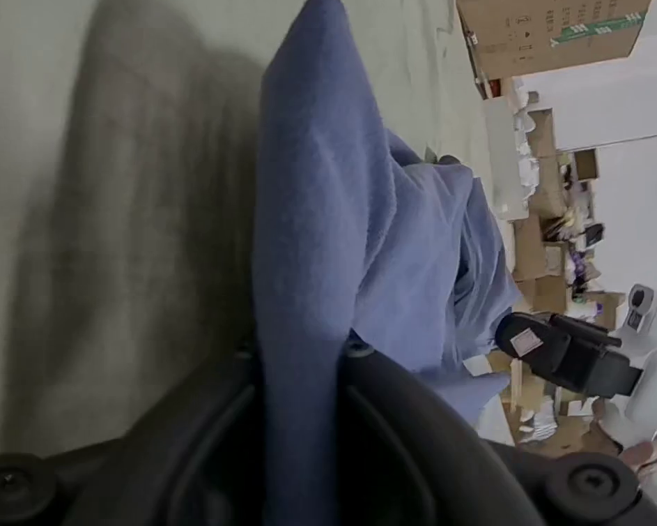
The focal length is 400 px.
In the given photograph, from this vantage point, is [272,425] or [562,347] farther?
[562,347]

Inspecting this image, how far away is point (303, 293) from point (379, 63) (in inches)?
7.91

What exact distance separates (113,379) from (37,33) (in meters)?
0.083

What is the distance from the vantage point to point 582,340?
0.268 meters

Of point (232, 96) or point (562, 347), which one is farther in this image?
point (562, 347)

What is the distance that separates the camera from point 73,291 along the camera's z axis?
7.7 centimetres

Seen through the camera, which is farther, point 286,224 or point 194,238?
point 194,238

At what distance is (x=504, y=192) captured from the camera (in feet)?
2.678

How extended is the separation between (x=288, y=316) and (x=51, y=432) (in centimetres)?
6.1

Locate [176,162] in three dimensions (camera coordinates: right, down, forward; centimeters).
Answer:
(-4.2, -2.6, 10.0)

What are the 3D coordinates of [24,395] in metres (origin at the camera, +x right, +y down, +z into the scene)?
(-0.062, 0.033, 0.066)

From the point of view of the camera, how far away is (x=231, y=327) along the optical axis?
0.401 ft

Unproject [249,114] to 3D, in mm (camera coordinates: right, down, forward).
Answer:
(-27, -50, 126)

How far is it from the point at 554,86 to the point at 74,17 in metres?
3.154

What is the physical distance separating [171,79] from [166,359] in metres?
0.077

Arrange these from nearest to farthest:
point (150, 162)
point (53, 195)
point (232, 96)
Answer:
point (53, 195) < point (150, 162) < point (232, 96)

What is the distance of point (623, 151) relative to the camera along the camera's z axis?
2.541 meters

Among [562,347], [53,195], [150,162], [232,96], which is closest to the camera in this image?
[53,195]

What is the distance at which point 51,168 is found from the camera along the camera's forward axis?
2.73 inches

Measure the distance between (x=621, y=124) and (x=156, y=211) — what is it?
3.297m

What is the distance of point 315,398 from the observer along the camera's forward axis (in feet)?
0.285

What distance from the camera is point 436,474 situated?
0.059 metres

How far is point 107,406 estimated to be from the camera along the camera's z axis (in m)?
0.085
